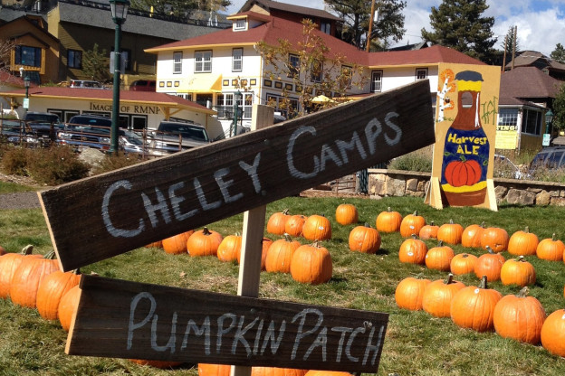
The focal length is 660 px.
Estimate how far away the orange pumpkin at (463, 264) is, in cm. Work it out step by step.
Endpoints: (450, 264), (475, 264)
Actual size ≈ 32.3 cm
Size in the image = 475 − 450 = 25 px
Distance = focal length × actual size ÷ size in the image = 660 × 32.3 ÷ 25 = 852.7 cm
